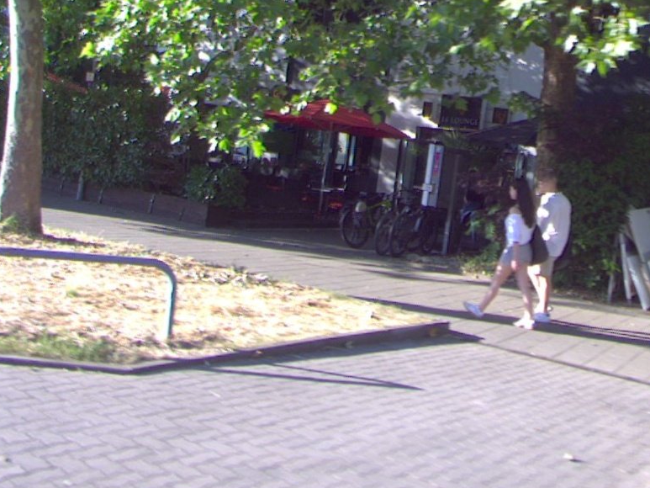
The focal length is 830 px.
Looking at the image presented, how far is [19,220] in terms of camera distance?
404 inches

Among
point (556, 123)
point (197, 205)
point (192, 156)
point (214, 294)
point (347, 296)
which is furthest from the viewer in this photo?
point (192, 156)

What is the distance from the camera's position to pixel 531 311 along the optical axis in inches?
352

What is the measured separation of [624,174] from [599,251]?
1192mm

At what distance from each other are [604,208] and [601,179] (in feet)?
1.23

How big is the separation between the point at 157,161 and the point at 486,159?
245 inches

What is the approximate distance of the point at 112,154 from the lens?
671 inches

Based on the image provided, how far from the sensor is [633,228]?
11.3 meters

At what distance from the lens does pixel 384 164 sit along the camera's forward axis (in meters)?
21.4

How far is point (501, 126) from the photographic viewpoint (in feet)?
54.2

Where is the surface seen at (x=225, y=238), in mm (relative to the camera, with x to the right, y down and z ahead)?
(-1667, -118, 14828)

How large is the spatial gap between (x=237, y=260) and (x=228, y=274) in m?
2.29

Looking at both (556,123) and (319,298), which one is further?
(556,123)

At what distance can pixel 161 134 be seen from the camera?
51.6ft

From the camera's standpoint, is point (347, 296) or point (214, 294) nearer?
point (214, 294)

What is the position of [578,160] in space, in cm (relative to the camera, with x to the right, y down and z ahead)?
(354, -111, 1121)

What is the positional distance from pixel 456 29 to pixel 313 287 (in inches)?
156

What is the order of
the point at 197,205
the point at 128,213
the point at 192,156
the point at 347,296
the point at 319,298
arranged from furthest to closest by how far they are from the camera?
1. the point at 192,156
2. the point at 128,213
3. the point at 197,205
4. the point at 347,296
5. the point at 319,298

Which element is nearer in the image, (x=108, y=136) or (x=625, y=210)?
(x=625, y=210)

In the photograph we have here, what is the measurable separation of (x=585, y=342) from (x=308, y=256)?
18.6 feet

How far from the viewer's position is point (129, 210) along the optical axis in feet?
55.9

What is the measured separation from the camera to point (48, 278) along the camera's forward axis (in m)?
7.92

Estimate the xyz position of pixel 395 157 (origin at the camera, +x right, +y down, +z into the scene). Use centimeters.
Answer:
(185, -213, 2119)
